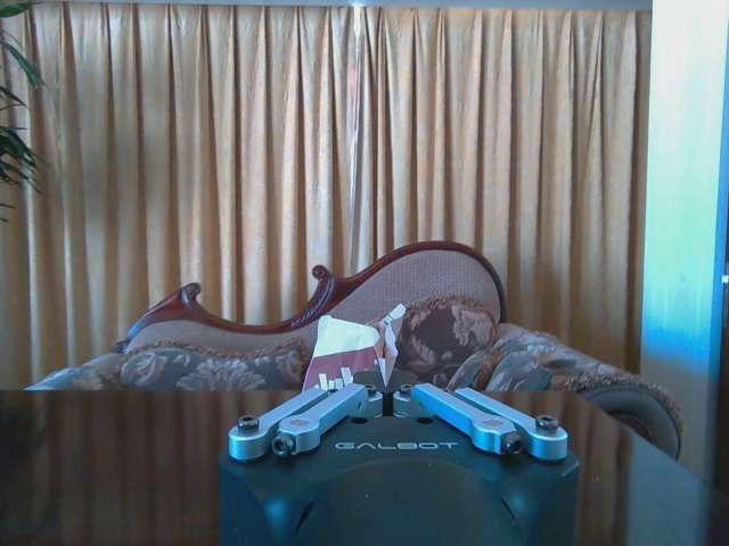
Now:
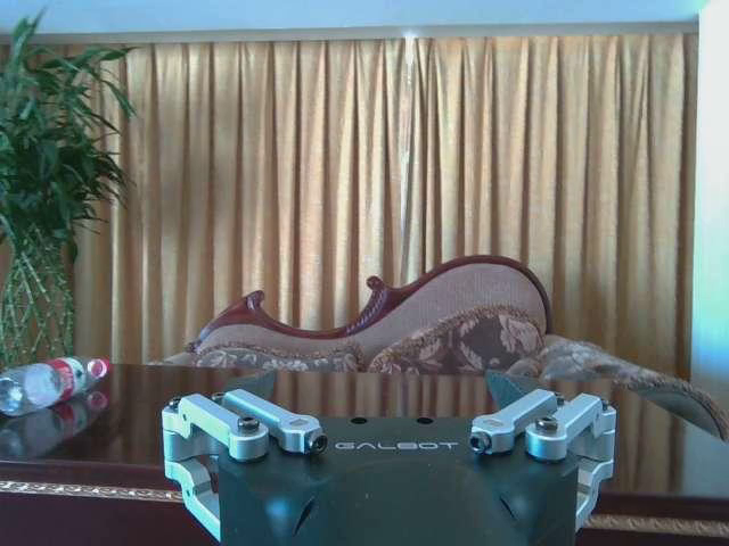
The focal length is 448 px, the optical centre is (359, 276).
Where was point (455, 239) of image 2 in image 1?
[407, 224]
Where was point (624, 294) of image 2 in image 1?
[578, 278]
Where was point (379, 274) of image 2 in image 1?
[328, 263]
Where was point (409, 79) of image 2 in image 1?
[357, 51]
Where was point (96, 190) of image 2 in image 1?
[3, 172]
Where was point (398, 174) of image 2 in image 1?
[346, 154]
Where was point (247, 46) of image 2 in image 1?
[177, 9]
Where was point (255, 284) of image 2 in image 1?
[194, 275]
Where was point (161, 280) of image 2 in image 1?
[87, 272]
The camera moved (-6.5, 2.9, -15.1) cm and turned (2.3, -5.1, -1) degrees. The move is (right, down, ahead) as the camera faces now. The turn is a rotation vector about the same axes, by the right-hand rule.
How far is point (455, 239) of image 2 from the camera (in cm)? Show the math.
Same point in image 1: (407, 224)
Lens distortion: small
Corrected for the turn = (407, 224) rotated by (-2.3, 5.1, 1) degrees = (448, 243)
Shift in x = 448 - 455 = -7 px, too small to triangulate
Depth ~ 265.2 cm
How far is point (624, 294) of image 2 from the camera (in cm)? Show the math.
Same point in image 1: (578, 278)
Lens distortion: small
Corrected for the turn = (578, 278) rotated by (-2.3, 5.1, 1) degrees = (630, 301)
Shift in y = 301 - 294 = 7 px, too small to triangulate
Depth ~ 257.4 cm
